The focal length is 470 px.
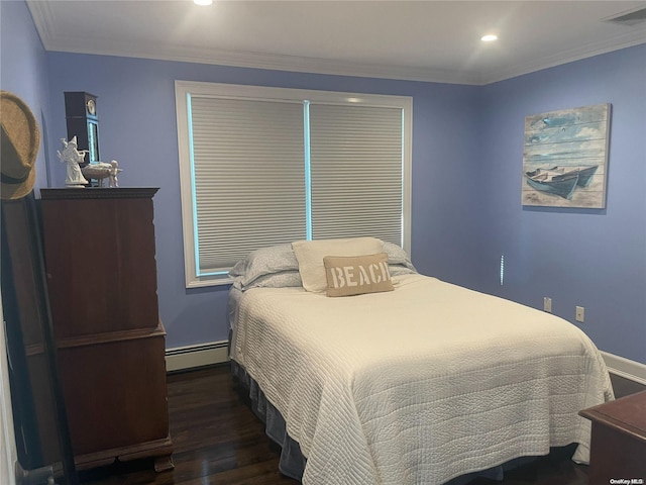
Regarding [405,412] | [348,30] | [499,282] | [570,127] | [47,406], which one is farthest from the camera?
[499,282]

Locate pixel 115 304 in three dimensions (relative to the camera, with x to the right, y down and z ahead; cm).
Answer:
(-97, 29, 221)

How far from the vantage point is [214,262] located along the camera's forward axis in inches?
144

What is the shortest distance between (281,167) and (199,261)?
98 cm

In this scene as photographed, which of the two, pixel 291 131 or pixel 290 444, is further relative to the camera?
pixel 291 131

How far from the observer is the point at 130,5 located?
2.51 m

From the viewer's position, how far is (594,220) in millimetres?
3494

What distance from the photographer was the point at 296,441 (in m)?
2.12

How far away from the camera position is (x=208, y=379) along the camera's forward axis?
344cm

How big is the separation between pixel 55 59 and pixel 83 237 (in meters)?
1.65

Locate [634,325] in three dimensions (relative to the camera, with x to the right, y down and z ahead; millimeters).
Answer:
(2171, 580, 3295)

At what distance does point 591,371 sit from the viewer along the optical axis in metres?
2.29

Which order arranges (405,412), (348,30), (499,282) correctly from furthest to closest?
1. (499,282)
2. (348,30)
3. (405,412)

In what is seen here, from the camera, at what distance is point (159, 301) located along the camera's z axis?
11.5 feet

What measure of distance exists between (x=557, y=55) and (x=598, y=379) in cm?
251

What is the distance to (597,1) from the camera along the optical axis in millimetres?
2574

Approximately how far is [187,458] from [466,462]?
4.59ft

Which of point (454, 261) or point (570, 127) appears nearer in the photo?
point (570, 127)

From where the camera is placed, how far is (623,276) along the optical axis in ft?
10.9

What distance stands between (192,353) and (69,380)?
4.86 feet

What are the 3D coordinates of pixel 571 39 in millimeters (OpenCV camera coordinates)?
(1733, -1410, 3293)

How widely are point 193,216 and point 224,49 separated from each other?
1225 mm
